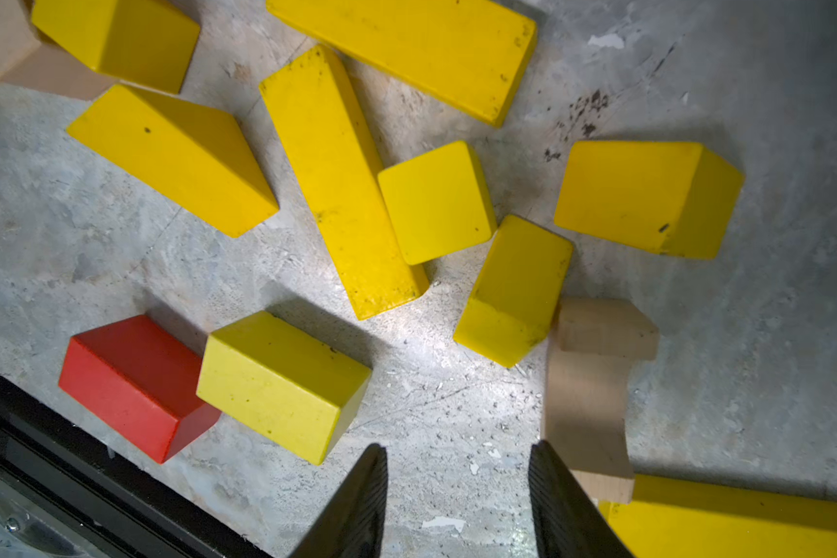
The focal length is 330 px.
Prompt: Range to the short yellow brick at (505,321)? Use a full sentence.
Response: As far as I can tell, the short yellow brick at (505,321) is 109 mm from the camera.

Prompt: How long is the short yellow brick at (505,321), measured along its longest visible side? Use a full sentence.
Response: Taking its longest dimension, the short yellow brick at (505,321) measures about 50 mm.

Prompt: Judging by the image, how wide do you think the short yellow brick at (505,321) is? Use a full sentence.
Response: A gripper closing on the short yellow brick at (505,321) needs an opening of about 28 mm.

Prompt: What's the actual width across the yellow block at (175,141)? Use a full sentence.
Response: To grasp the yellow block at (175,141), the gripper must open about 35 mm.

